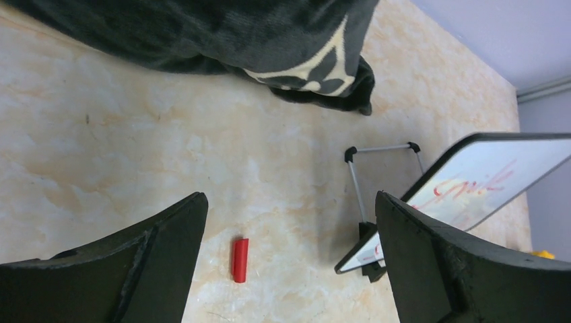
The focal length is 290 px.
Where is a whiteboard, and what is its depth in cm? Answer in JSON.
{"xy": [494, 164], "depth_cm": 26.2}
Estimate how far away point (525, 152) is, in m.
0.274
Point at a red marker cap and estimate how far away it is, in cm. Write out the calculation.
Pixel: (240, 243)
Opposite edges: (238, 282), (241, 239)
Size in the image = sqrt((241 - 238)**2 + (282 - 239)**2) = 43 px
Real size ~ 4.1 cm
Distance = focal length * real size / size in the image = 290 * 4.1 / 43 = 27.7 cm
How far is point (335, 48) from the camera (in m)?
0.264
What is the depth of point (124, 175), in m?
0.247
